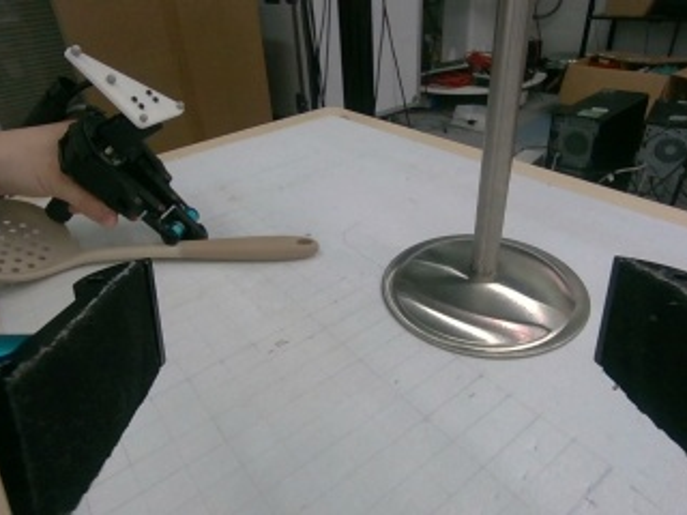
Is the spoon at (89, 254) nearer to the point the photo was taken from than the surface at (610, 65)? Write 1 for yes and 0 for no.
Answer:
1
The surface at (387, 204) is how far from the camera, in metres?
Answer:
0.482 metres
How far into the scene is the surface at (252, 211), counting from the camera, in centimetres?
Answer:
49.0 centimetres
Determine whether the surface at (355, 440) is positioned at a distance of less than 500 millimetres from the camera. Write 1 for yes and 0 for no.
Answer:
1
